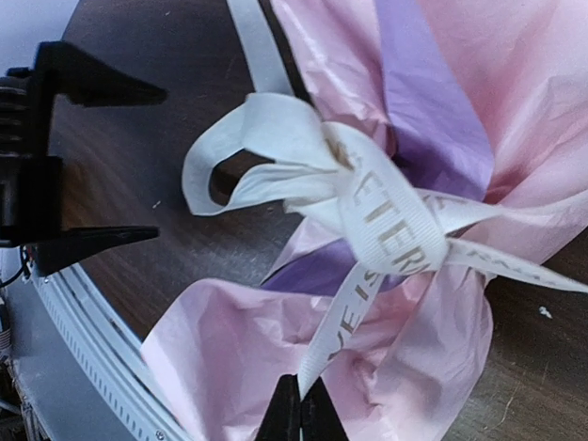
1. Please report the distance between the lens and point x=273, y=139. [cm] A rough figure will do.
It's 11 centimeters away.
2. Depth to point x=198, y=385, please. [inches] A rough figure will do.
It's 4 inches away.
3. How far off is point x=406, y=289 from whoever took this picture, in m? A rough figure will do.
It's roughly 0.11 meters from the lens.
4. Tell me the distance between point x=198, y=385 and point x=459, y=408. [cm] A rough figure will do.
Close to 10 centimeters.
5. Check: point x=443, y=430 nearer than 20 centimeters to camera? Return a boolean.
true
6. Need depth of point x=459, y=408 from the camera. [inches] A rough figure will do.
Maybe 4 inches.
